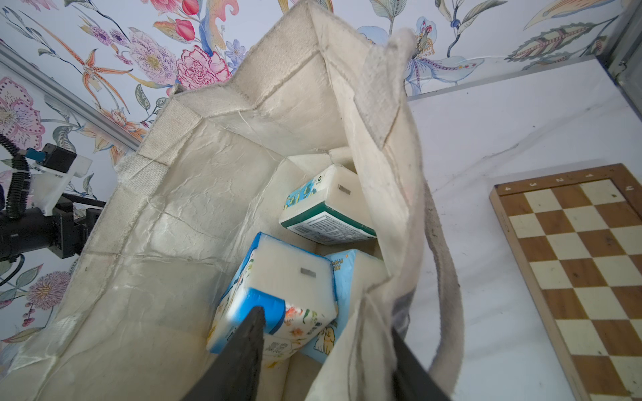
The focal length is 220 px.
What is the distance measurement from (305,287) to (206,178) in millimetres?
161

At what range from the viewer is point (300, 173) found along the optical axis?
1.133 feet

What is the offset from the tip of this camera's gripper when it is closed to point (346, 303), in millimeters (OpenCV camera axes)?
(30, 44, 109)

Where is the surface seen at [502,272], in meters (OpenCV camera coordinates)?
(0.230, 0.091, 0.273)

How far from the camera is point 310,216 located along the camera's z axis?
0.270m

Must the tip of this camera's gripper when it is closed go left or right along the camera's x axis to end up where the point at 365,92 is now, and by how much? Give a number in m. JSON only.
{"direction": "right", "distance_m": 0.025}

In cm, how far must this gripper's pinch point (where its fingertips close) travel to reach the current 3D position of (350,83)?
11.8

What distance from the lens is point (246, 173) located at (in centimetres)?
29.1

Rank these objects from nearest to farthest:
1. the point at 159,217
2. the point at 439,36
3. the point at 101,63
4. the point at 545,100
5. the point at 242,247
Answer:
the point at 159,217, the point at 242,247, the point at 545,100, the point at 439,36, the point at 101,63

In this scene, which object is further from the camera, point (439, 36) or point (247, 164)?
point (439, 36)

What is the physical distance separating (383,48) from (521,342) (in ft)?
1.037

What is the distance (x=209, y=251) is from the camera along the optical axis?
285 millimetres

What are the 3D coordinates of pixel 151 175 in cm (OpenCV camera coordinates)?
(-15.5, -1.5, 21.5)

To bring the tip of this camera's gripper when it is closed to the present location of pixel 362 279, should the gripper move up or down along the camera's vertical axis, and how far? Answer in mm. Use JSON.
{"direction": "down", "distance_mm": 27}

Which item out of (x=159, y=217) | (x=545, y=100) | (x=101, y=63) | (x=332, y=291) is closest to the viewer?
(x=332, y=291)

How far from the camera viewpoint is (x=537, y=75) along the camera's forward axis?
1.233 ft

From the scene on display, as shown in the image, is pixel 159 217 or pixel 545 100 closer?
pixel 159 217

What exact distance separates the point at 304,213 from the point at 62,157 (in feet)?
1.166

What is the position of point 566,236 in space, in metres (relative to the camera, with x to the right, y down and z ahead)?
(0.274, 0.045, 0.242)

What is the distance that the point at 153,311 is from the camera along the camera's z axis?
22.6cm

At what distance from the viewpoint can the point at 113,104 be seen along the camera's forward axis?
66.1cm

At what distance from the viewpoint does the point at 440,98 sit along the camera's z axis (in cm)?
43.0

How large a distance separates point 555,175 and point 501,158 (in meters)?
0.071

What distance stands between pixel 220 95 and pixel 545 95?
480mm

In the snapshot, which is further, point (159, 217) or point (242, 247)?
point (242, 247)

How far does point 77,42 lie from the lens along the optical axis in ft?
1.687

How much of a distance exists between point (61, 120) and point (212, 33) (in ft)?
1.825
